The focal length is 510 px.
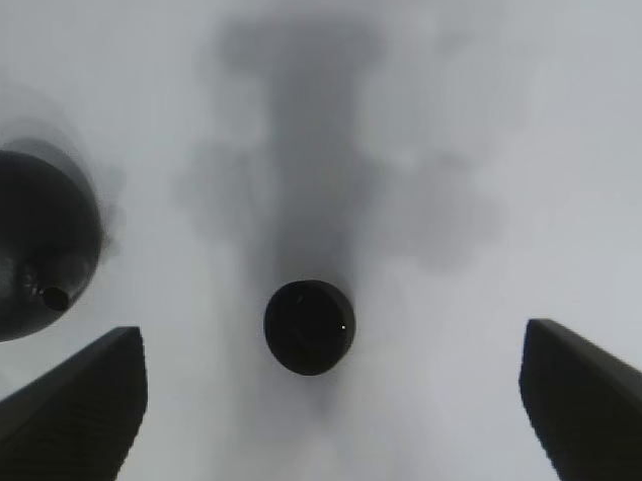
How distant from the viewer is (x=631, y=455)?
0.270 feet

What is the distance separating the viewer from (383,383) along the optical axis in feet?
0.982

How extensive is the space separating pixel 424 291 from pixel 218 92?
0.182 metres

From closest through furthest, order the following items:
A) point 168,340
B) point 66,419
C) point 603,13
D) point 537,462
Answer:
1. point 66,419
2. point 603,13
3. point 537,462
4. point 168,340

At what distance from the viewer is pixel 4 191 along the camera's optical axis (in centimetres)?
28.7

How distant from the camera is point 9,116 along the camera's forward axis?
0.386 metres

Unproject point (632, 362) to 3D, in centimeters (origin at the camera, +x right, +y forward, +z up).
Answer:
(15.0, 24.9, -5.8)

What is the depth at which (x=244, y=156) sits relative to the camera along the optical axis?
1.068 feet

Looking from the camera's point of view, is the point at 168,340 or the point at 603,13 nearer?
the point at 603,13

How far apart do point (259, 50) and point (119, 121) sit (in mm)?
112

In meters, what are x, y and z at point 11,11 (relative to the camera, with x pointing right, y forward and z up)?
(-0.233, 0.379, 0.172)

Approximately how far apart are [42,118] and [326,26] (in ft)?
0.738

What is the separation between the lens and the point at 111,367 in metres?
0.104

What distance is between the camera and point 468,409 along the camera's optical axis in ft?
0.919

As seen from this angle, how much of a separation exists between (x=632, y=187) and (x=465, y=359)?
0.393ft

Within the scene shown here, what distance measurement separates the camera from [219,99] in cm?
32.9

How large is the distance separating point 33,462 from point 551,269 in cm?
24.2

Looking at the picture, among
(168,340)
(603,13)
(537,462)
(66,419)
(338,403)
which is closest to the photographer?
(66,419)

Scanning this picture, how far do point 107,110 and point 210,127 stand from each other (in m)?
0.080

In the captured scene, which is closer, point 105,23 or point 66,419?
point 66,419

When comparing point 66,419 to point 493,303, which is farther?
point 493,303

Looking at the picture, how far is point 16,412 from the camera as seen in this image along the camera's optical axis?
82 mm

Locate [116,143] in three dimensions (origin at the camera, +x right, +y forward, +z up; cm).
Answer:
(-14.2, 35.2, 6.8)
